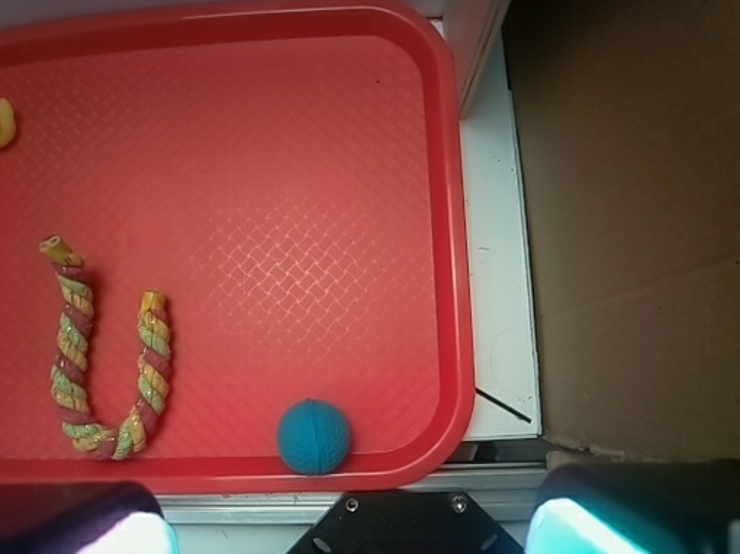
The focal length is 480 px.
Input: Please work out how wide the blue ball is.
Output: 4.1 cm
